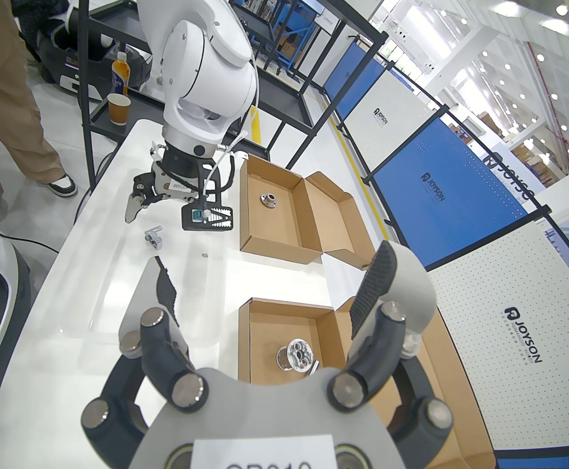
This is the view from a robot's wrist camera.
The surface at [510, 202] lies at roughly 161.0 cm from the camera.
The surface at [447, 230] lies at roughly 194.3 cm from the camera.
The surface at [90, 361] lies at roughly 28.2 cm from the camera.
The surface at [294, 276] lies at roughly 55.9 cm from the camera.
